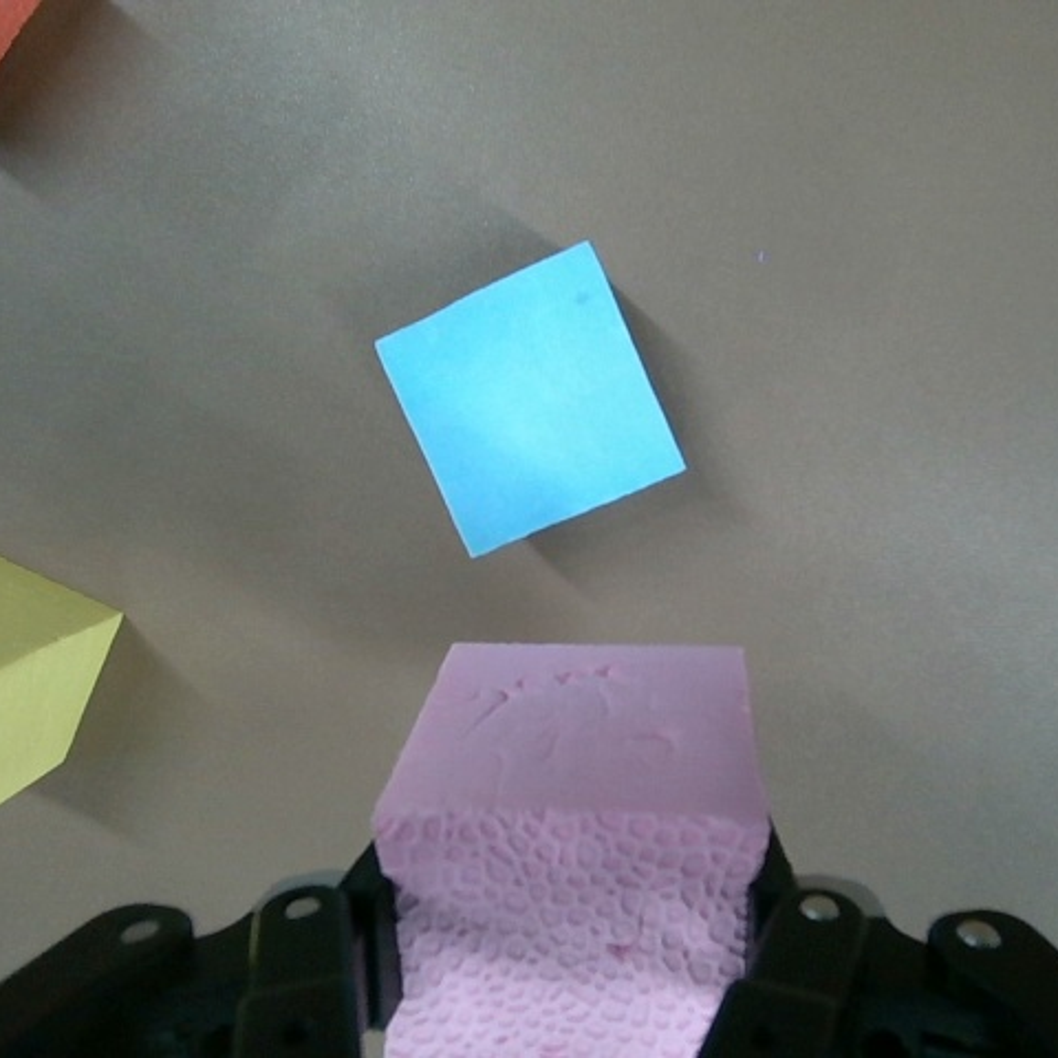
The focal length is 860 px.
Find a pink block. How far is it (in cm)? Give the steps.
Pixel: (574, 805)
Edges: (380, 850), (763, 850)
Apparent span = 763 - 380 = 383 px
Actual span ≈ 5.6 cm
Depth = focal length · actual span / apparent span = 860 · 5.6 / 383 = 12.6 cm
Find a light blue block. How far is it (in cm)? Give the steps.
Pixel: (525, 395)
Edges: (480, 291), (580, 512)
Apparent span = √((580 - 480)² + (512 - 291)²) = 243 px
Actual span ≈ 6.0 cm
Depth = focal length · actual span / apparent span = 860 · 6.0 / 243 = 21.2 cm
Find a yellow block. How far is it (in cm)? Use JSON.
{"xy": [16, 644], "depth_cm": 24.3}
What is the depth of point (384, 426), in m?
0.272
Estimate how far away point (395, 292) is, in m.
0.265
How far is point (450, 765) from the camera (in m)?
0.133
